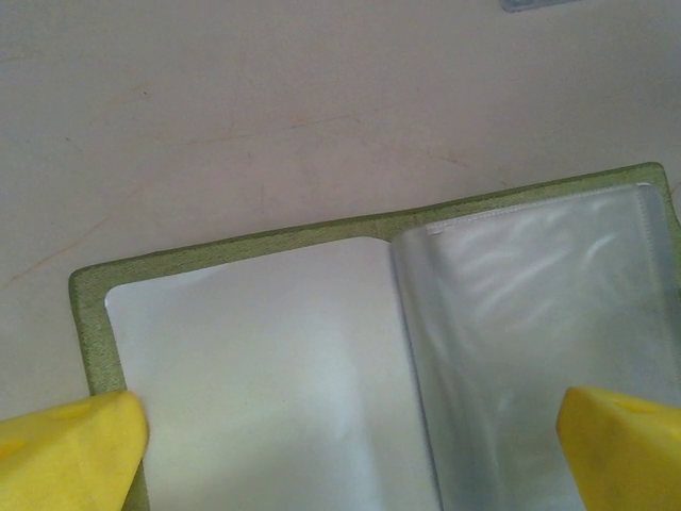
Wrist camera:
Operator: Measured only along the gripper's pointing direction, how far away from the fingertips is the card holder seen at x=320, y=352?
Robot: The approach depth from the fingertips to the card holder seen at x=320, y=352 is about 1.6 centimeters.
